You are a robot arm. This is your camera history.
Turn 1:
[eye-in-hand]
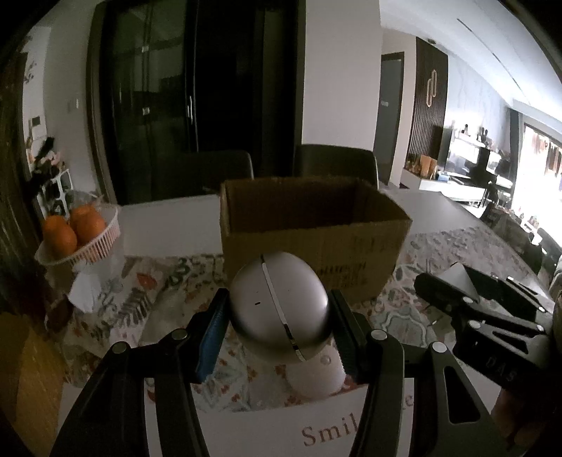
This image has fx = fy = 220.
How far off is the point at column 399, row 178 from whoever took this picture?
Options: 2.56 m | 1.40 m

2.56 m

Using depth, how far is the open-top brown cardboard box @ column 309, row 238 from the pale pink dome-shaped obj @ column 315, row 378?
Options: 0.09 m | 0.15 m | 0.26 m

0.15 m

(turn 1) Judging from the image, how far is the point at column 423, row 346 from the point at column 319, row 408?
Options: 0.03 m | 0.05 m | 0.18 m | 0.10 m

0.18 m

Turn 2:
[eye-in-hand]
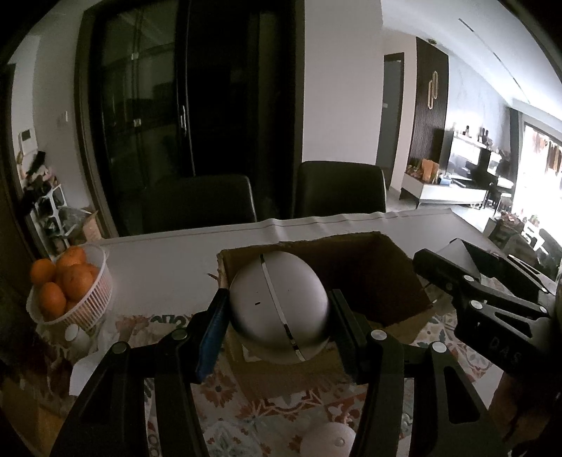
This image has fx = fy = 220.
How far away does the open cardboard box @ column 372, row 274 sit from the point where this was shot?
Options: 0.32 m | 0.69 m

0.32 m

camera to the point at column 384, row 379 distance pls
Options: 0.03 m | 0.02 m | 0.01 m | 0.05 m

0.05 m

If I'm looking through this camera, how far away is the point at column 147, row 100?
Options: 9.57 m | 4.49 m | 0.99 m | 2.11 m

0.99 m

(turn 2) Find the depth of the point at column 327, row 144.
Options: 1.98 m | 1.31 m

1.31 m

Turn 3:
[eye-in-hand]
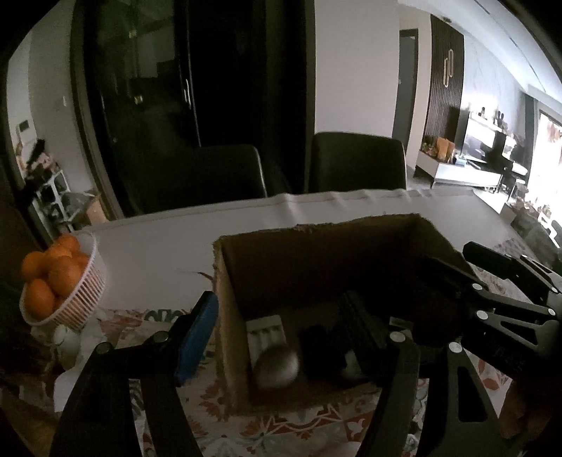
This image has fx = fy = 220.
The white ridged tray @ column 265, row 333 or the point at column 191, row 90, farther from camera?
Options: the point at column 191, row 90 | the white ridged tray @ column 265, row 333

the point at column 191, row 90

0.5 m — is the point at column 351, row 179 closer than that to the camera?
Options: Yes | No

No

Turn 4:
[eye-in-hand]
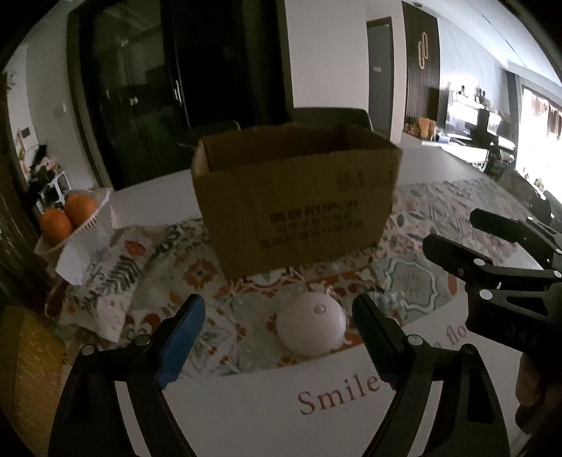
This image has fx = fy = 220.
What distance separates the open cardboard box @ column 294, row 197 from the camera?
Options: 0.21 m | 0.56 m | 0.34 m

0.21 m

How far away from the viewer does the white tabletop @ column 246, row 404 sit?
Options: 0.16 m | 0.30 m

0.16 m

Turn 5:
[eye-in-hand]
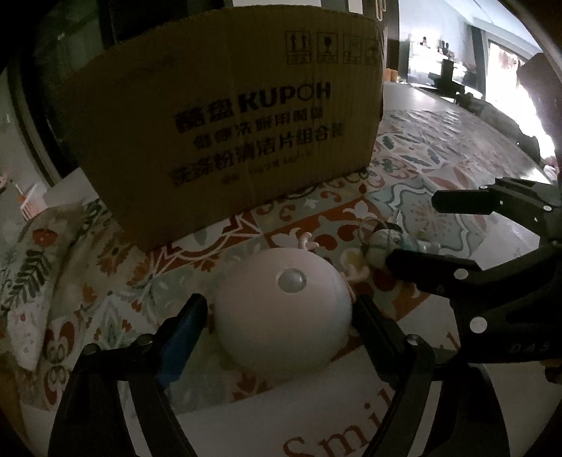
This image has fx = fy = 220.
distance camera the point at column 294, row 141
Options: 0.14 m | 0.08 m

0.14 m

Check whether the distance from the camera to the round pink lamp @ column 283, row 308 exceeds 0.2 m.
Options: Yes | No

No

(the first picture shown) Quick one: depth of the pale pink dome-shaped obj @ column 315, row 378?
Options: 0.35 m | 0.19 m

0.19 m

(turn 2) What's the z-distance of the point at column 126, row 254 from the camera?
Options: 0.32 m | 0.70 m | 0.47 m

0.47 m

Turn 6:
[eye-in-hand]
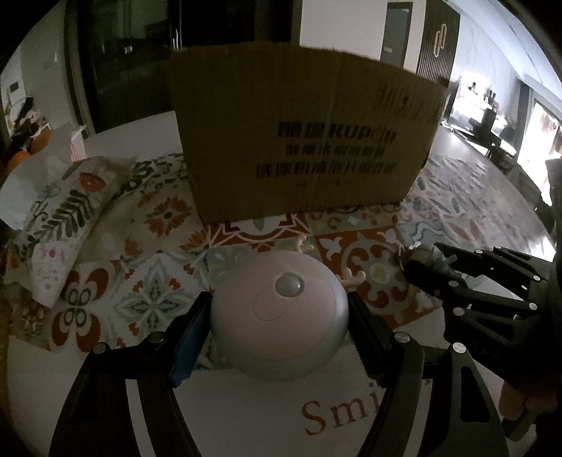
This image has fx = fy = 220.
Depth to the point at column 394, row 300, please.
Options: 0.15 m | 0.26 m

0.15 m

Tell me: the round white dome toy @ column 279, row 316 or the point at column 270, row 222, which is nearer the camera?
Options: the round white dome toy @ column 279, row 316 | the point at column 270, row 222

the round white dome toy @ column 279, row 316

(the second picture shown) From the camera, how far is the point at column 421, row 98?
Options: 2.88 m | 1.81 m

1.81 m

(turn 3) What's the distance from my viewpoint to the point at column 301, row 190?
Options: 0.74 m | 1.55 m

1.55 m

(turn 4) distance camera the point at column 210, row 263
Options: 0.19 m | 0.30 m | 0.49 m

0.30 m

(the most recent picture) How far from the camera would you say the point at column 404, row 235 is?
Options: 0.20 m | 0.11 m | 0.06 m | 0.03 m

0.20 m

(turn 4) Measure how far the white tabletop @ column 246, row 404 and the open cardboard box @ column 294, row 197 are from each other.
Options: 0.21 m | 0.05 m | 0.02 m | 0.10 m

0.21 m

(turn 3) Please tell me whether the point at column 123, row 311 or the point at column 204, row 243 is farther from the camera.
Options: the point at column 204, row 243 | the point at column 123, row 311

the point at column 204, row 243

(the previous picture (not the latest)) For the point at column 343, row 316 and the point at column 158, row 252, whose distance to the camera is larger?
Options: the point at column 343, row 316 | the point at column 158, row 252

the point at column 158, row 252

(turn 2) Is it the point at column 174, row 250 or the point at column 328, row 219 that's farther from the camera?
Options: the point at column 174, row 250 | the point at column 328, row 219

the point at column 328, row 219

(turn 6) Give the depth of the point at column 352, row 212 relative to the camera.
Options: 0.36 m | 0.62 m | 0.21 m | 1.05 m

0.21 m

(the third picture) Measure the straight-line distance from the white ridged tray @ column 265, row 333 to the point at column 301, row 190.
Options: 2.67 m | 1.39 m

1.39 m

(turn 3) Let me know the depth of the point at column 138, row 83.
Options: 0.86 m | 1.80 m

0.86 m

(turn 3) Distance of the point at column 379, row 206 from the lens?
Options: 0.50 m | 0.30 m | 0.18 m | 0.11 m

0.50 m

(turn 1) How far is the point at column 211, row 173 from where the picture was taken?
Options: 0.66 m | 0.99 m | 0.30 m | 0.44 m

0.66 m

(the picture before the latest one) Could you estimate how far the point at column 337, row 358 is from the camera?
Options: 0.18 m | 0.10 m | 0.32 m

0.10 m

